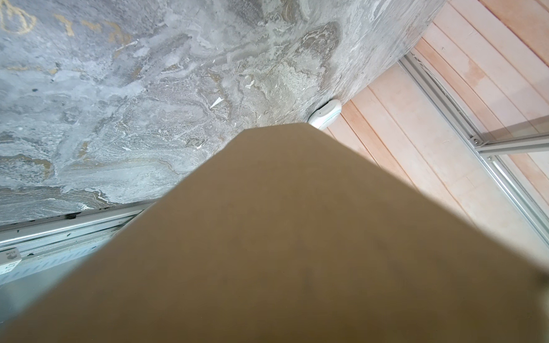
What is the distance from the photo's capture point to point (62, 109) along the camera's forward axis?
0.491ft

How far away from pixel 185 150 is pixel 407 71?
78.1 centimetres

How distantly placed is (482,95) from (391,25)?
394mm

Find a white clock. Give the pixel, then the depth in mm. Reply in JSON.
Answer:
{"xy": [324, 115], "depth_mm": 563}

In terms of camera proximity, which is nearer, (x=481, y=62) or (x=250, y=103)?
(x=250, y=103)

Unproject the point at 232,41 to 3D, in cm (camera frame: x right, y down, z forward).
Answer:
(-4.0, -11.3, 19.6)

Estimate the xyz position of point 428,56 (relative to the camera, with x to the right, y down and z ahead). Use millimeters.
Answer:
(475, -332, 659)

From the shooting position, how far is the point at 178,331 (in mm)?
70

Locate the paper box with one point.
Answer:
(286, 239)

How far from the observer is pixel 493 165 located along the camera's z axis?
26.49 inches

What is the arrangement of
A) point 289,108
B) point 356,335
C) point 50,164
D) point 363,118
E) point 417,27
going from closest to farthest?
1. point 356,335
2. point 50,164
3. point 289,108
4. point 417,27
5. point 363,118

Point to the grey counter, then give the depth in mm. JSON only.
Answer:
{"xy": [107, 93], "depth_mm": 161}

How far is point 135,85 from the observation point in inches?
6.68

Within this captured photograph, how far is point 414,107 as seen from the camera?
2.429 feet

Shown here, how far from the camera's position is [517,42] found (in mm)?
438

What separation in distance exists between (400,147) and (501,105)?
255 millimetres

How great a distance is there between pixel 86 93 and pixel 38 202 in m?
0.14

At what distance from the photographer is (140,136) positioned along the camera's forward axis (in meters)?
0.22

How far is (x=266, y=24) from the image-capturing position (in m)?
0.21

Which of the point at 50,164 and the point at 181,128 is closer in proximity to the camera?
the point at 50,164
